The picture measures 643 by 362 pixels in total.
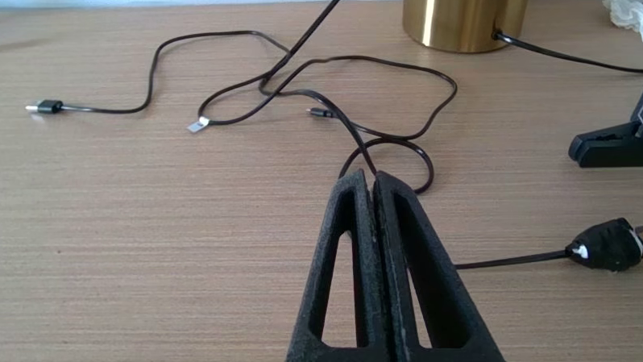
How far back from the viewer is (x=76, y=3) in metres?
0.604

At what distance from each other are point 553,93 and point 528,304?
227mm

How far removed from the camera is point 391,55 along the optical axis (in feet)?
1.696

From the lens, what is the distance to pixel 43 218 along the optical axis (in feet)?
1.241

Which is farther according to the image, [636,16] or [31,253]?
[636,16]

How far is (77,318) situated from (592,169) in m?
0.381

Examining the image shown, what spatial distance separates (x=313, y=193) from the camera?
38.8cm

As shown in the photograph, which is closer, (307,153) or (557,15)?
(307,153)

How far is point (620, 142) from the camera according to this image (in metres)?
0.397

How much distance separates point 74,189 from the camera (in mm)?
399

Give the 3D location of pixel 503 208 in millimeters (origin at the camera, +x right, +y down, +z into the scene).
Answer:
(130, 20, 376)

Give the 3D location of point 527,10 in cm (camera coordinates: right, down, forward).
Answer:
(22.0, -18.2, 56.8)

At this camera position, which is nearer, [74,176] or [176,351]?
[176,351]

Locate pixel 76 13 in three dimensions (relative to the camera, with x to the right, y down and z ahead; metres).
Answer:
(-0.276, -0.188, 0.598)

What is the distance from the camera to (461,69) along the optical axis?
0.497 m

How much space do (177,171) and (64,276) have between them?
0.371 feet

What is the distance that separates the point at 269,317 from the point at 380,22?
364 mm

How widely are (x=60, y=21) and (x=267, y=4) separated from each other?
0.749 feet

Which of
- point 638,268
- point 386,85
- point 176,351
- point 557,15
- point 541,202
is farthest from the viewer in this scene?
point 557,15

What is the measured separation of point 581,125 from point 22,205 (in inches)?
17.56

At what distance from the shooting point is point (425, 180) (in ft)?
1.302

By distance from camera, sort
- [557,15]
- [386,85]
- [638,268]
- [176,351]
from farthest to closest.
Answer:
[557,15] → [386,85] → [638,268] → [176,351]

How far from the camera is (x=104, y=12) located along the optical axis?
23.46 inches
